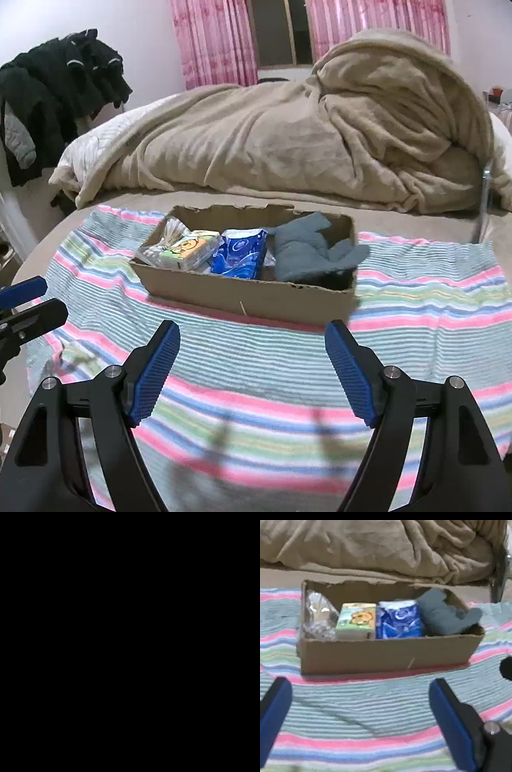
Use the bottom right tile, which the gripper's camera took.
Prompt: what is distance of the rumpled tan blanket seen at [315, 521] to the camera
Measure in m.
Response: 0.437 meters

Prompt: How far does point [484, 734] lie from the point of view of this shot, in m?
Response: 0.079 meters

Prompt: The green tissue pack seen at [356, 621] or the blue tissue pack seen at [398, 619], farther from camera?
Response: the blue tissue pack

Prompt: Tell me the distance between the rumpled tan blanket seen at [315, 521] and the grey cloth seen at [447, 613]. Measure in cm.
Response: 35.8 centimeters

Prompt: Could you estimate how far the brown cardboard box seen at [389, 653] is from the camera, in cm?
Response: 27.6 centimeters

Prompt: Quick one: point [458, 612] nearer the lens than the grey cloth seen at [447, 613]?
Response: no

